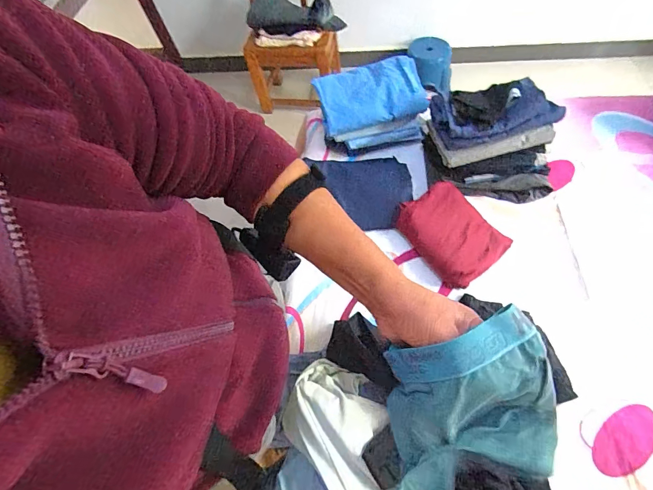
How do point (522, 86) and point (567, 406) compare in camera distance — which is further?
point (522, 86)

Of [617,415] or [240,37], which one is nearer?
[617,415]

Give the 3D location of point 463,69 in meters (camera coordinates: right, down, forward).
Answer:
(0.723, -0.916, 1.862)

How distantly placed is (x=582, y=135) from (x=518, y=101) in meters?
0.308

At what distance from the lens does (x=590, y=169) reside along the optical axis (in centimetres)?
89.4

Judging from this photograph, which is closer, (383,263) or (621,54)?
(383,263)

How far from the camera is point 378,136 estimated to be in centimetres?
99.9

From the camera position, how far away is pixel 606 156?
90.9cm

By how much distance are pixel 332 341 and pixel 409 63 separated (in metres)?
0.743

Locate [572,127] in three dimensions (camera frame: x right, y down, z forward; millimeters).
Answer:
(681, -323, 959)

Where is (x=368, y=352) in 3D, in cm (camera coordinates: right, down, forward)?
(8.8, 21.2, 74.9)

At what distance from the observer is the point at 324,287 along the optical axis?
86.4 centimetres

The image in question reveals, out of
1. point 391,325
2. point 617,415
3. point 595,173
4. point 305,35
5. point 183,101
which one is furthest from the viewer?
point 305,35

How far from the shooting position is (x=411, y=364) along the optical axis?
0.343 m

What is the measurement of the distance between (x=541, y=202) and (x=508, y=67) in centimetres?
129.3

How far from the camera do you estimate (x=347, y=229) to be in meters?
0.365

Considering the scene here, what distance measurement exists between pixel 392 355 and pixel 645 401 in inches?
24.26

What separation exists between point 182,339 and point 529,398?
0.297 meters

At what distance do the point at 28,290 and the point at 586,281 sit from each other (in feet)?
2.966

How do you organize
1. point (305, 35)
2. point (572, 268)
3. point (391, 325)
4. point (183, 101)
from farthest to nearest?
point (305, 35) > point (572, 268) > point (391, 325) > point (183, 101)

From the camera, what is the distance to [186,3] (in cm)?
165.5

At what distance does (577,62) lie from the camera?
1.672m

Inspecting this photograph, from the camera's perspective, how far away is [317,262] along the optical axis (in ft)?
1.278
